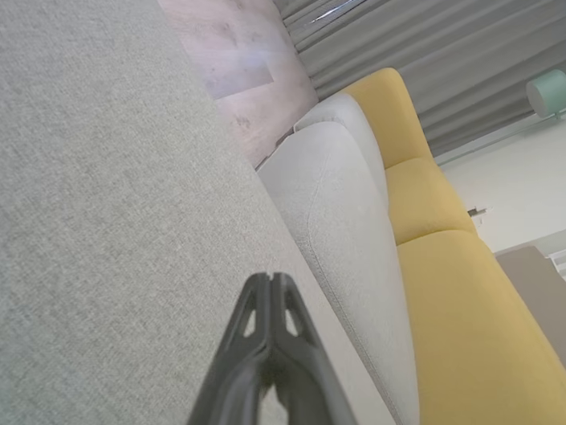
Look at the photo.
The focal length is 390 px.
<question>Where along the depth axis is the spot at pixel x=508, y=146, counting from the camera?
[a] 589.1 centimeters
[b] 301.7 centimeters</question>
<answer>b</answer>
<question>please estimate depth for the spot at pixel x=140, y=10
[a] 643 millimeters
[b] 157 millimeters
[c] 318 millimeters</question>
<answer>c</answer>
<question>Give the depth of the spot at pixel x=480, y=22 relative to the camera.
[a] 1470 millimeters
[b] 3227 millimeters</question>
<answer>b</answer>
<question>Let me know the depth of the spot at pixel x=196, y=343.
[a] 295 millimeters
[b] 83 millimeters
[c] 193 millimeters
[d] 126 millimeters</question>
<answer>c</answer>
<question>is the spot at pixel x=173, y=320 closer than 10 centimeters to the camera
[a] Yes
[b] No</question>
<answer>b</answer>
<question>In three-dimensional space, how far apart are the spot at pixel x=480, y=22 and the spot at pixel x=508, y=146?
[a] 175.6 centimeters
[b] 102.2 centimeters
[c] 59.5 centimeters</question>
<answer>b</answer>
